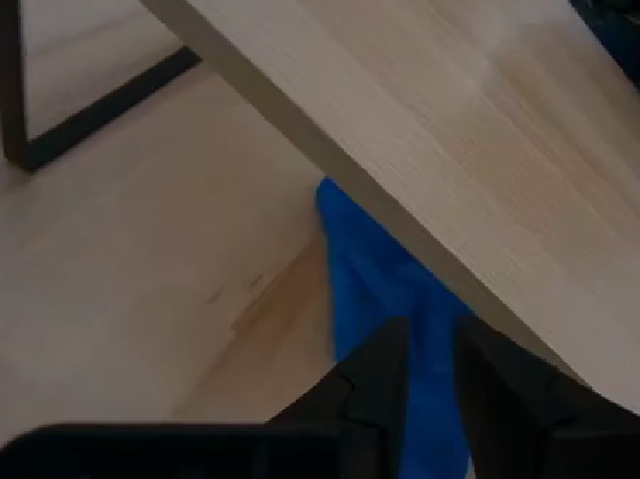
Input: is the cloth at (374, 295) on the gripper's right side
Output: No
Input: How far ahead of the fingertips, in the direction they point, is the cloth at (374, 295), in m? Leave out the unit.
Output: 0.146
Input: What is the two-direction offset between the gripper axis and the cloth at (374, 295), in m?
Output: left 0.019, down 0.055
